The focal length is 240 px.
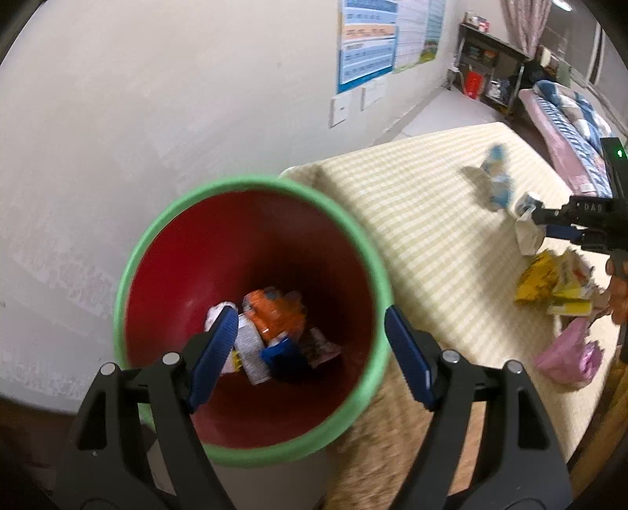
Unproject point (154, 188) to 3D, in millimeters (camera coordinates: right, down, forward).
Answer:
(-234, -88, 294)

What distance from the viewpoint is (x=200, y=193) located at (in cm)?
21.9

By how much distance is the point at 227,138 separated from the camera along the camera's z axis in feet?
1.187

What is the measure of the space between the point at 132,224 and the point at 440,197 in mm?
428

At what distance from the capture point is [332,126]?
60.8 cm

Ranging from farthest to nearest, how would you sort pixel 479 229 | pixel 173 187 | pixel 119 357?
pixel 173 187 > pixel 479 229 > pixel 119 357

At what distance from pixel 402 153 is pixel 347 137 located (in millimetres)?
478

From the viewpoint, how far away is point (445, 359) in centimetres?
6.6

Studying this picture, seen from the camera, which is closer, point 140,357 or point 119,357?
point 119,357

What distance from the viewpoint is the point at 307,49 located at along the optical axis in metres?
0.360

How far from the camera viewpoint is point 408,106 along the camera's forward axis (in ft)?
3.473

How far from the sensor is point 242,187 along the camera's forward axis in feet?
0.749

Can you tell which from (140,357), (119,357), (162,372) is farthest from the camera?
(140,357)

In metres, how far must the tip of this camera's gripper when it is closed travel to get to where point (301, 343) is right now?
0.216

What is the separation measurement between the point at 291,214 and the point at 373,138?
82.6cm

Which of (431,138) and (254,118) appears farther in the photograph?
(254,118)

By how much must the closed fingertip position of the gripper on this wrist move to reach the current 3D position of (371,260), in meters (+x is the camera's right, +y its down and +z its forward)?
(0.047, -0.025, 0.055)

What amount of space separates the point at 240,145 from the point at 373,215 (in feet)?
0.950

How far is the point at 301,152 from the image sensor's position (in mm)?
564

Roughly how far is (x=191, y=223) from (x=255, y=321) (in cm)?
18.0

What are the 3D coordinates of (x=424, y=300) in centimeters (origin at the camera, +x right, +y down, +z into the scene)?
(9.8, 4.6, 19.2)

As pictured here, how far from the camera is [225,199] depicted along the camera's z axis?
0.233 m

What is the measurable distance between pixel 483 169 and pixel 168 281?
46.1 centimetres

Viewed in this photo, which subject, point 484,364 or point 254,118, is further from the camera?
point 254,118

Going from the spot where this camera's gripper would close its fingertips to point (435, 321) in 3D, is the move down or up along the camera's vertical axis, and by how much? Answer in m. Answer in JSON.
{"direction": "down", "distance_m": 0.028}

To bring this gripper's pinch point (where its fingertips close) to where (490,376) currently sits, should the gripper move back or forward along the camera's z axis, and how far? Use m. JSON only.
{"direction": "back", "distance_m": 0.076}

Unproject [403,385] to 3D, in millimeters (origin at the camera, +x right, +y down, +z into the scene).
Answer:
(66, 99, 144)
